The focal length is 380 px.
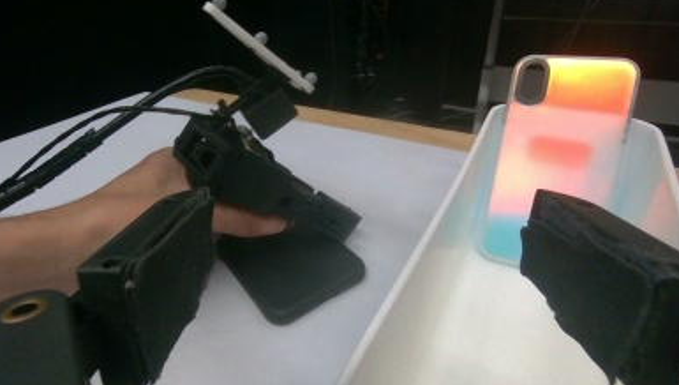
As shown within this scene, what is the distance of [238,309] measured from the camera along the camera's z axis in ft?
0.813

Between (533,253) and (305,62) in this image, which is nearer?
(533,253)

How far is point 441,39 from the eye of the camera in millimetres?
1609

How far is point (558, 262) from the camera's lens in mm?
85

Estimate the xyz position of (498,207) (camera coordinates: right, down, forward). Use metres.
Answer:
(0.112, 0.010, 0.274)

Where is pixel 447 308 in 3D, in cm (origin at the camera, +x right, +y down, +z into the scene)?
(6.7, 7.2, 24.0)

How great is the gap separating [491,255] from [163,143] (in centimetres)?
39.2

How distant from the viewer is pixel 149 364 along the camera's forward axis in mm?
66

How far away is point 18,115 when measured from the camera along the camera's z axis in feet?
3.335

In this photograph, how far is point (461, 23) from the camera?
71.06 inches

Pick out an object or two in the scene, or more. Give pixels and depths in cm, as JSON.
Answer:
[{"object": "white tray", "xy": [448, 313], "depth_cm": 23.8}]

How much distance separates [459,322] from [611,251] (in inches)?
6.99

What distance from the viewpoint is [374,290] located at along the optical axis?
0.852 feet

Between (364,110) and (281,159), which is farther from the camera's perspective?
(364,110)

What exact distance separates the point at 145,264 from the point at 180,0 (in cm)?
160.3

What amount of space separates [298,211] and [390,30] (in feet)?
6.488

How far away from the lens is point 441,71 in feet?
5.506

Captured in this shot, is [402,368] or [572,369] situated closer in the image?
[402,368]
